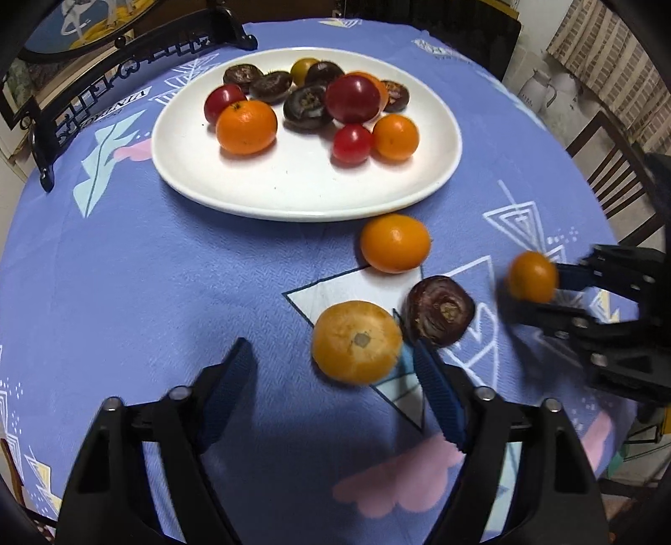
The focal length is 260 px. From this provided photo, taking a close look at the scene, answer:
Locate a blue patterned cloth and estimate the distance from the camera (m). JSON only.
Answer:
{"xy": [126, 273], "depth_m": 0.139}

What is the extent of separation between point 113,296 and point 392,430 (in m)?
0.200

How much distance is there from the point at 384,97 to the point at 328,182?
9.7 centimetres

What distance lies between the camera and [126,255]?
5.67 inches

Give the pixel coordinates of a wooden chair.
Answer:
(612, 168)

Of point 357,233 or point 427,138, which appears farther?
point 427,138

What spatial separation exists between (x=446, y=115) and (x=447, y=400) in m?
0.224

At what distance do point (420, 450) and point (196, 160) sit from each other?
0.806 feet

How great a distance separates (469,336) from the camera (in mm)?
144

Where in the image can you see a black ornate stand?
(221, 27)

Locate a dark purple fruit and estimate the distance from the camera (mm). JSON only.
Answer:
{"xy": [438, 310], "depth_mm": 129}

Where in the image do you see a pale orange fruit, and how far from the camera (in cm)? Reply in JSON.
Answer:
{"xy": [357, 342], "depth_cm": 10.8}

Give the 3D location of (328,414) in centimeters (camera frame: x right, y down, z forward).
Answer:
(-0.2, 7.4, 12.3)

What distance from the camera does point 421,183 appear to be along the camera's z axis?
0.494 ft

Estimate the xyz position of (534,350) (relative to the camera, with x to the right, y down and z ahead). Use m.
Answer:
(0.150, 0.056, 0.141)

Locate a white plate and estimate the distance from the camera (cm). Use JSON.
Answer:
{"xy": [302, 193], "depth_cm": 16.1}

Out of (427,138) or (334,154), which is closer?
(334,154)

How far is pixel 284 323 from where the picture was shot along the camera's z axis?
5.47 inches

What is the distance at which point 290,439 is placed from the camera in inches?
4.54

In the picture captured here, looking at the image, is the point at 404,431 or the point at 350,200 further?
the point at 350,200

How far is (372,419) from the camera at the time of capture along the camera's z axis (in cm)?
12.3

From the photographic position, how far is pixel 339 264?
0.154m

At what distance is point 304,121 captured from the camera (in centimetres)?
17.2
